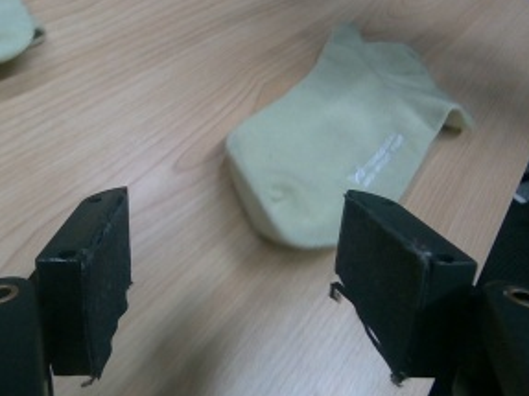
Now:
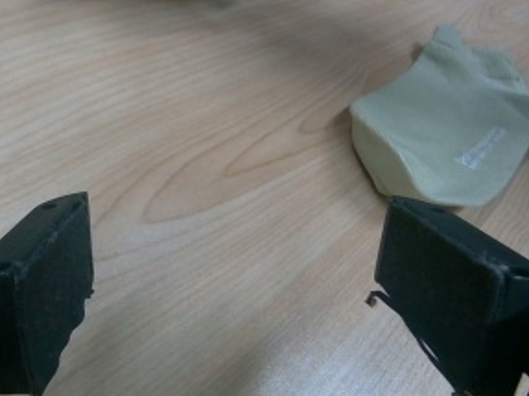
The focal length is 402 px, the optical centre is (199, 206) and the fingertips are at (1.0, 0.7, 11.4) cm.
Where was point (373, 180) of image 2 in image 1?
[250, 220]
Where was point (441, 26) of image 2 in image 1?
[341, 24]
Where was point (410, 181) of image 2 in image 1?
[274, 228]
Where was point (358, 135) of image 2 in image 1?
[232, 171]
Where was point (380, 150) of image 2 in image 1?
[248, 191]
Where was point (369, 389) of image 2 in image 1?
out of view
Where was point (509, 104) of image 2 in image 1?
[408, 106]
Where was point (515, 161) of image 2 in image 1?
[410, 171]
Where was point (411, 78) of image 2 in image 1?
[307, 86]
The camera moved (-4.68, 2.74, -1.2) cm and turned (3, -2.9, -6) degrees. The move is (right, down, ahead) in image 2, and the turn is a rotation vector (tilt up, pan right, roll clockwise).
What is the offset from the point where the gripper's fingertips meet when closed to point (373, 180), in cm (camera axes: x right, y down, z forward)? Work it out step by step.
In image 1: (250, 220)
Lens distortion: small
With the camera's turn undone = (250, 220) rotated by (-3, 2.9, 6) degrees = (268, 248)
Shift in x = 268 − 373 = -105 px
Pixels from centre = 268 − 199 = 69 px
Depth = (focal length × move right − pixels from centre × move ahead) ÷ shift = (402 × (-4.68) − 69 × (-1.2)) ÷ (-105) = (-1881.36 − (-82.8)) ÷ (-105) = -1798.56 ÷ (-105) = 17.1 cm
Right of the camera = (x − centre x) × depth ÷ focal length = (373 − 199) × 17.1 ÷ 402 = 7.4 cm
Down from the camera = (y − centre y) × depth ÷ focal length = (180 − 206) × 17.1 ÷ 402 = -1.1 cm
Offset = (right, down, depth) − fingertips = (7.4, -1.1, 17.1) − (1.0, 0.7, 11.4) = (6.4, -1.8, 5.7) cm
Is that point where the fingertips would close? no
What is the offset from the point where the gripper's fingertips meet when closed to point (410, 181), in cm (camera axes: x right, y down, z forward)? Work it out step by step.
In image 1: (274, 228)
Lens distortion: small
With the camera's turn undone = (274, 228) rotated by (-3, 2.9, 6) degrees = (292, 258)
Shift in x = 292 − 410 = -118 px
Pixels from centre = 292 − 199 = 93 px
Depth = (focal length × move right − pixels from centre × move ahead) ÷ shift = (402 × (-4.68) − 93 × (-1.2)) ÷ (-118) = (-1881.36 − (-111.6)) ÷ (-118) = -1769.76 ÷ (-118) = 15.0 cm
Right of the camera = (x − centre x) × depth ÷ focal length = (410 − 199) × 15.0 ÷ 402 = 7.9 cm
Down from the camera = (y − centre y) × depth ÷ focal length = (181 − 206) × 15.0 ÷ 402 = -0.9 cm
Offset = (right, down, depth) − fingertips = (7.9, -0.9, 15.0) − (1.0, 0.7, 11.4) = (6.9, -1.6, 3.6) cm
Is that point where the fingertips would close? no
